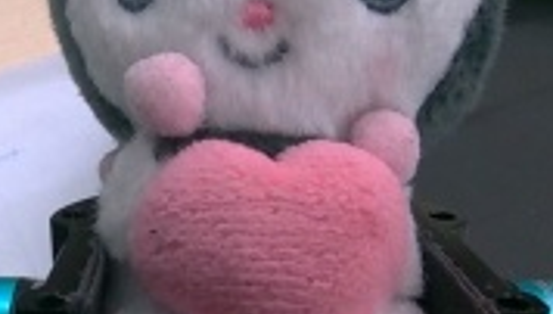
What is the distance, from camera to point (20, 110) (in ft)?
0.908

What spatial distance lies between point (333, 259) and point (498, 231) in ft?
0.691

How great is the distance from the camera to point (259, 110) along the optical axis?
85 mm

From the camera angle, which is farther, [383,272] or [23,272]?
[23,272]

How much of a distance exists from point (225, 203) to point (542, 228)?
0.226 m

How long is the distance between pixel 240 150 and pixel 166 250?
0.047 ft

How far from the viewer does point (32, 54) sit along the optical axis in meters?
0.321

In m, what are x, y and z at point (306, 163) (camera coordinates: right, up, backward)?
(0.003, -0.001, -0.077)

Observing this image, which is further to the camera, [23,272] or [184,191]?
[23,272]

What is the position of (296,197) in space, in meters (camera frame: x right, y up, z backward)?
(0.002, -0.004, -0.073)

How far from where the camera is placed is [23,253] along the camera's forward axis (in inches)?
9.23

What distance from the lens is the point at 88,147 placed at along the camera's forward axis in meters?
0.269

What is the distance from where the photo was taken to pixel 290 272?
71 mm

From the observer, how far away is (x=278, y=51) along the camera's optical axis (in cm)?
8.4

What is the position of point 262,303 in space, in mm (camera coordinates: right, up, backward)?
(-2, -16, -71)

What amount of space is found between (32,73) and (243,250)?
0.249 metres

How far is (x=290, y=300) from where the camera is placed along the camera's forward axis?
71 millimetres

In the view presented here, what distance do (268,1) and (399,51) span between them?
17 mm

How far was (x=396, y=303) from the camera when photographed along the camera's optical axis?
3.35 inches

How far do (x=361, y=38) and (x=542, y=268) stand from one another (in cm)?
20.2
